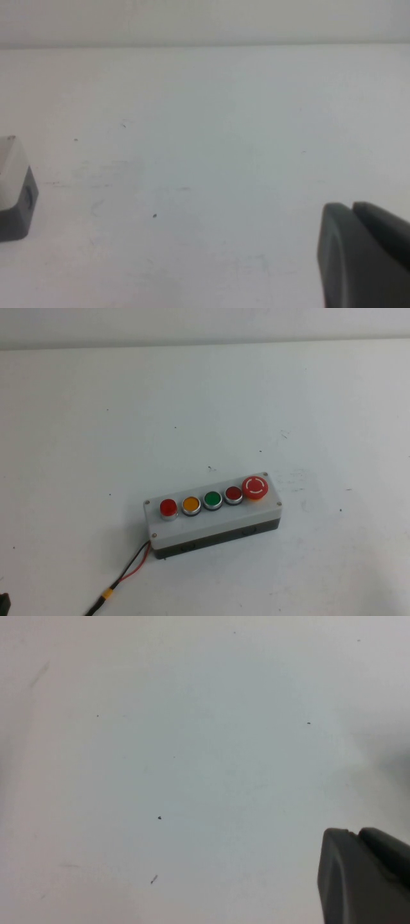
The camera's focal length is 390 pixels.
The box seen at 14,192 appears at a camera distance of 12 in.
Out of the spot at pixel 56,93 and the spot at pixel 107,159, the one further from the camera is the spot at pixel 56,93.
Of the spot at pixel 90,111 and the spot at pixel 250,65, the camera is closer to the spot at pixel 90,111.
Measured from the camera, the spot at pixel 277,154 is 16 in away.
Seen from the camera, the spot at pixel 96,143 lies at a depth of 18 in.
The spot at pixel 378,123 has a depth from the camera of 18 in.
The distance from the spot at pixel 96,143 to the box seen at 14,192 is 6 in.
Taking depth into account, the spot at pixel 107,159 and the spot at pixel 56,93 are 8 in apart.
